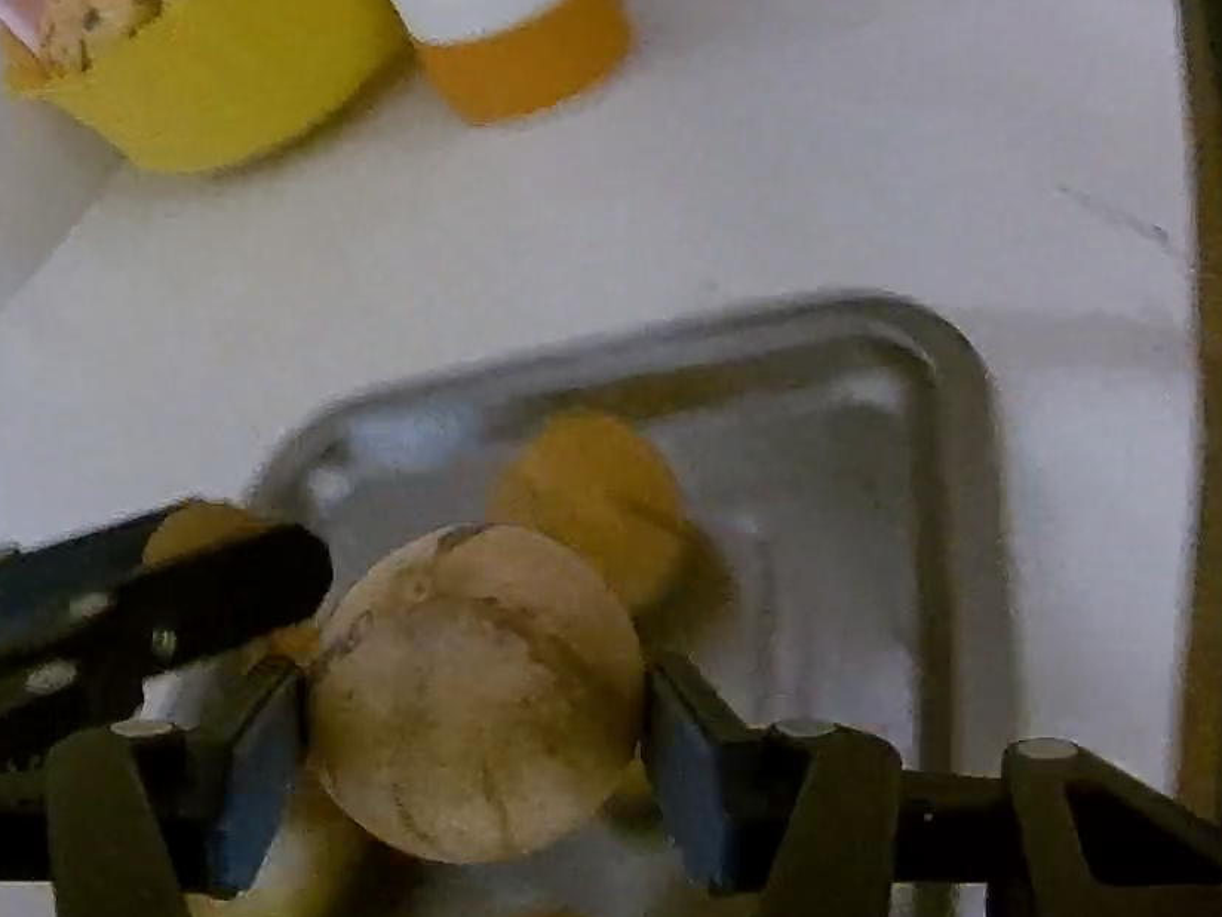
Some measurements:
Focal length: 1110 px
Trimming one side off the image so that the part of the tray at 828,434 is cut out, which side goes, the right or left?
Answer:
right
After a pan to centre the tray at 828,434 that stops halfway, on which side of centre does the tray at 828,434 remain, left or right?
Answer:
right
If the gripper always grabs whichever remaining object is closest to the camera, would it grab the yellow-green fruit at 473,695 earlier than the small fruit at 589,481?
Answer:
yes
